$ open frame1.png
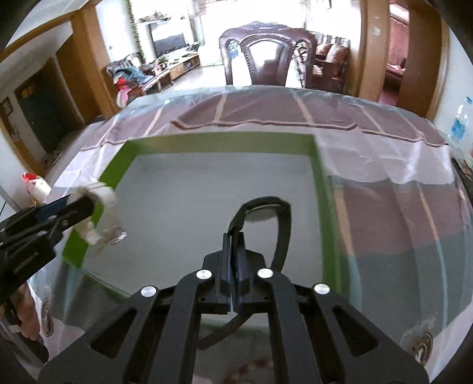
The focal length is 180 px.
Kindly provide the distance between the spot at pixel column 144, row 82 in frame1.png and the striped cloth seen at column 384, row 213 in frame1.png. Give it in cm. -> about 316.6cm
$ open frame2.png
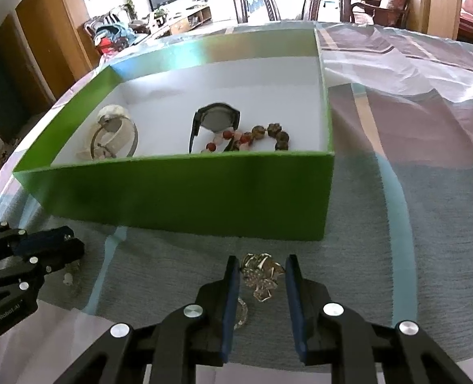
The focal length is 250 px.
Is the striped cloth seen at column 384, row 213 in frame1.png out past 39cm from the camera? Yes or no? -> no
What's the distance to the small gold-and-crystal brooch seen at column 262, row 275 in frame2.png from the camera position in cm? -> about 13.0cm
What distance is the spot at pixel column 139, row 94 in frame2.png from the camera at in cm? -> about 32.1cm
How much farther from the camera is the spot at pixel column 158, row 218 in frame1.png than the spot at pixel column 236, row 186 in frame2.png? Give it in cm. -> 11.5cm
